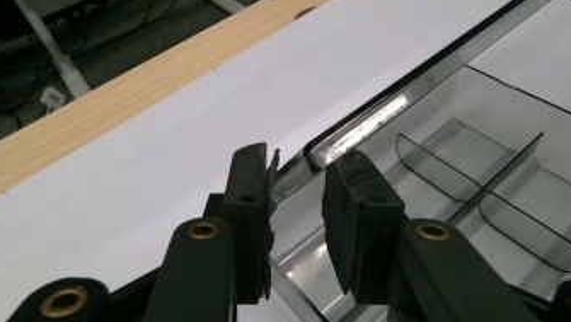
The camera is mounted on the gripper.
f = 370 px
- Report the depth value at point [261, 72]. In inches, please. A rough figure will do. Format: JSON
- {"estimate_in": 13}
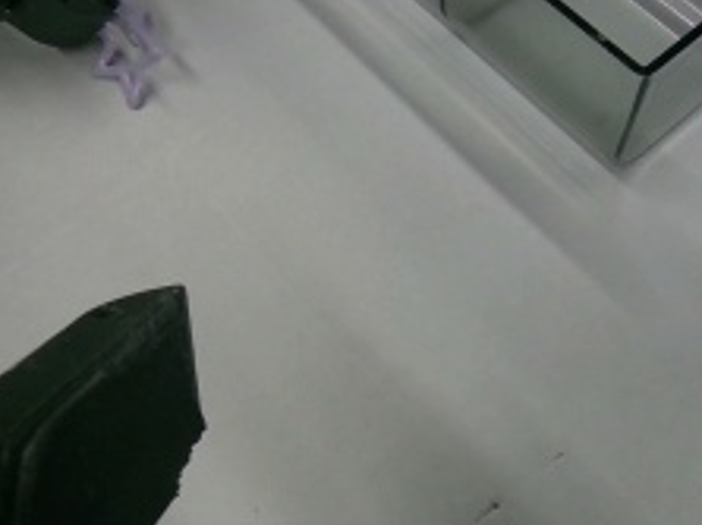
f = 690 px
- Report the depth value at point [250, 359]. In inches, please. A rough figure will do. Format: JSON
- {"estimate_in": 6}
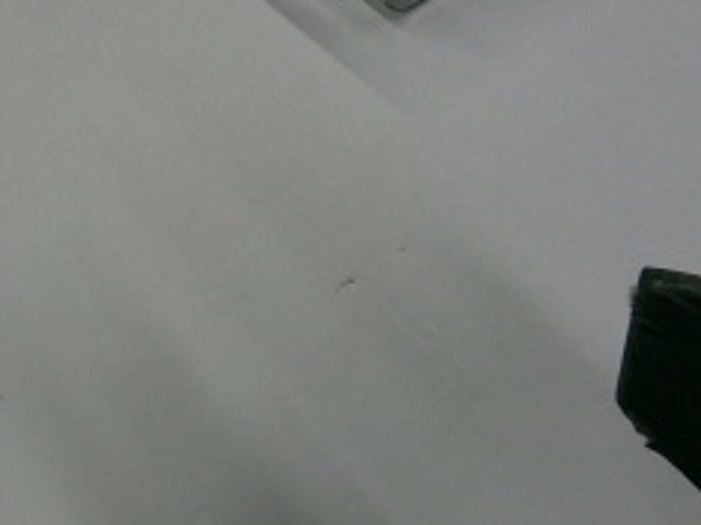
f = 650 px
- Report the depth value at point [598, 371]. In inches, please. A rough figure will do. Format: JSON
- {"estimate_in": 7}
